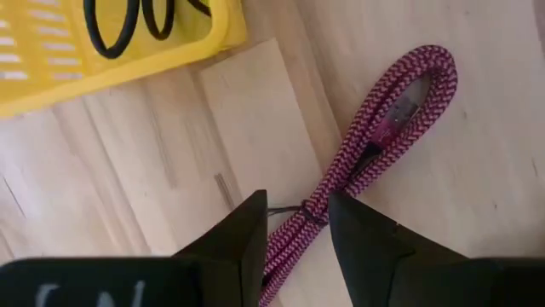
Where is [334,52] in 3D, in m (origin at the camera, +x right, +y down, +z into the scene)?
(0.026, -0.046, 0.122)

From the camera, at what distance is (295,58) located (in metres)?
0.13

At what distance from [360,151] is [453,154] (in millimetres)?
41

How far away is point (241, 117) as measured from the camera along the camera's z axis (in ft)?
0.45

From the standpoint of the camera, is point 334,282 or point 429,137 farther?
point 334,282

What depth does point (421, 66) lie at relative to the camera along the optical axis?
0.346ft

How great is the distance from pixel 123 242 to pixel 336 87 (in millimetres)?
157

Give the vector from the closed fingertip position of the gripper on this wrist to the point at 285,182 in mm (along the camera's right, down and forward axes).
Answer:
(-5, -6, 30)

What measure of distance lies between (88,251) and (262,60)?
0.550 feet

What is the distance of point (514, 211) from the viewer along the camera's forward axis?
0.12 m

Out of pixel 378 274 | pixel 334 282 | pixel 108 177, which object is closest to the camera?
pixel 378 274

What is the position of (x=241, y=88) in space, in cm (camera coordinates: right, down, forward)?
(-1.6, -3.3, 13.5)

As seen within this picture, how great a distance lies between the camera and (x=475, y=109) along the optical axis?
0.371ft

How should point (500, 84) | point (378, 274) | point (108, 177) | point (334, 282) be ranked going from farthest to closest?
point (108, 177) → point (334, 282) → point (500, 84) → point (378, 274)

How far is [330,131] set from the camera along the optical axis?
129 millimetres

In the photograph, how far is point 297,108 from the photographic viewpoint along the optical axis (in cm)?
13.1

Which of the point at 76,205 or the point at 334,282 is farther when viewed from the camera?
the point at 76,205

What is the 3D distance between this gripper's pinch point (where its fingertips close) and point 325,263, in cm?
5.2

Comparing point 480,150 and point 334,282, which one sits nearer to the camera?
point 480,150

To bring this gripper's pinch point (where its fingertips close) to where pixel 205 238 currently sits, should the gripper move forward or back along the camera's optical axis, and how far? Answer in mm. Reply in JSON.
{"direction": "back", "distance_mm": 43}

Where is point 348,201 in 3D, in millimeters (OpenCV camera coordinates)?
(25, 15, 93)

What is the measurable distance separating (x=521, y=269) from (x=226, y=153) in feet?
0.41

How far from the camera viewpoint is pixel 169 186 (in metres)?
0.16

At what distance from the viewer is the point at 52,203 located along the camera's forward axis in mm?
181

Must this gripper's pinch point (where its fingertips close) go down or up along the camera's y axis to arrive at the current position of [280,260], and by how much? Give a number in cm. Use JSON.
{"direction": "down", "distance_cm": 3.1}

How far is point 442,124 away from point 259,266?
3.78 inches

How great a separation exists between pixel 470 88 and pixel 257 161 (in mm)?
99
